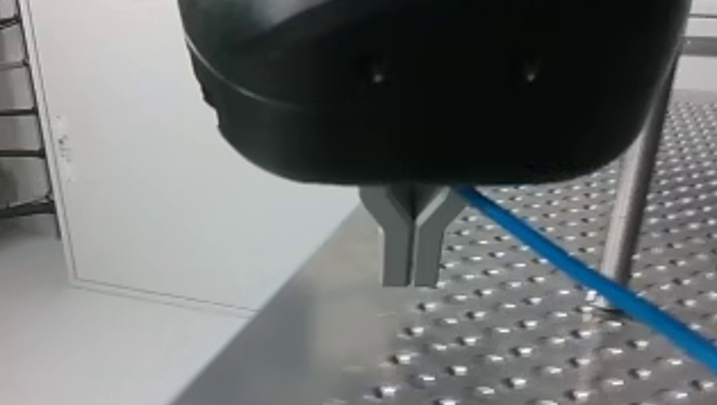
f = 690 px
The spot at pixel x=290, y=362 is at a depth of 239 millimetres.
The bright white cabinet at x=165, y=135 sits 1445 millimetres from the camera.
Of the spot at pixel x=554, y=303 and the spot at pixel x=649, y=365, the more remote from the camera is the spot at pixel x=554, y=303.
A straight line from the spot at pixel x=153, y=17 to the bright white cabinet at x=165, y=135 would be 236 millimetres long.
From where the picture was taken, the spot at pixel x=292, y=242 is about 1446 millimetres away.
